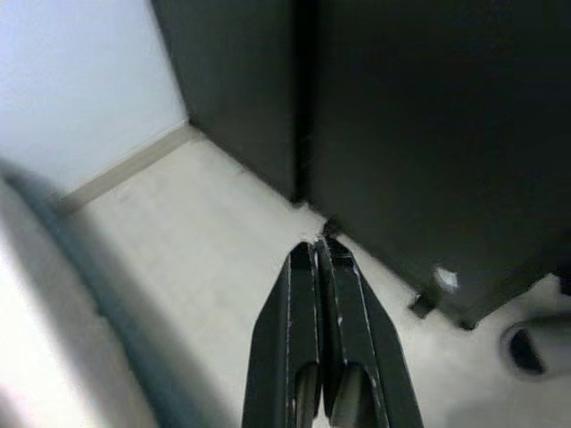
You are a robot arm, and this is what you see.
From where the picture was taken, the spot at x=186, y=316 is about 34.4 in away.
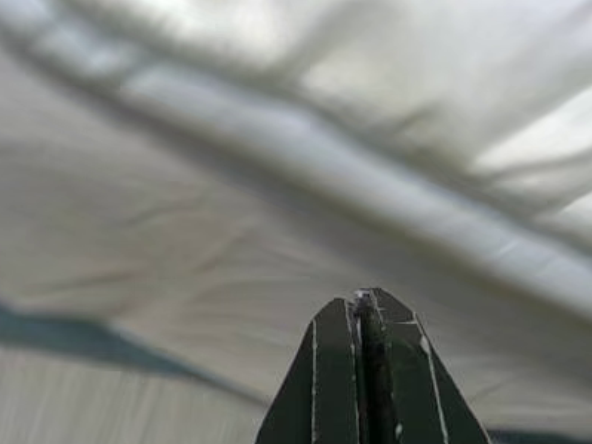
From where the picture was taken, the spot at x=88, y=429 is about 23.1 in away.
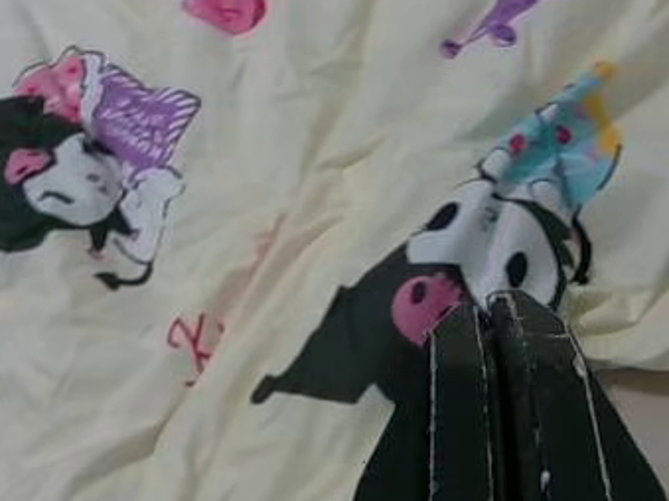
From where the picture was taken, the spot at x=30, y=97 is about 26.6 in away.
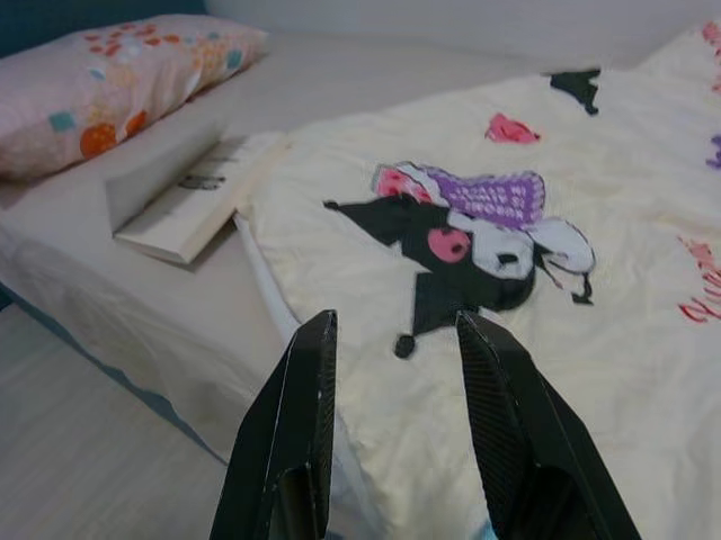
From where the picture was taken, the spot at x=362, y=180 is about 19.8 in away.
